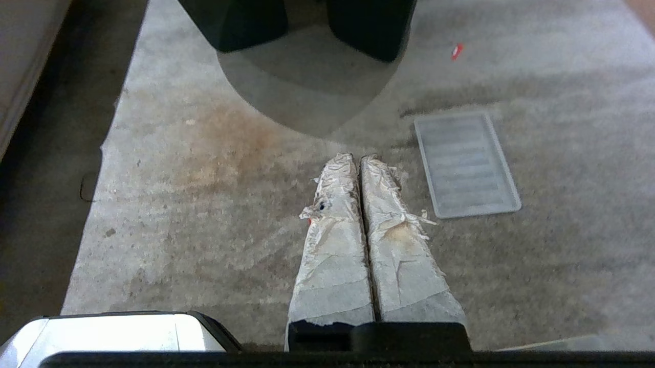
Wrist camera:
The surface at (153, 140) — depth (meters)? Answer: 0.911
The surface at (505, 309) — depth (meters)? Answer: 0.633
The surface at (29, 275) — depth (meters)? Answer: 0.767
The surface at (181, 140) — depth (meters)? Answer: 0.901
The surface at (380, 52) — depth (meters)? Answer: 0.934
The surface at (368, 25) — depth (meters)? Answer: 0.884
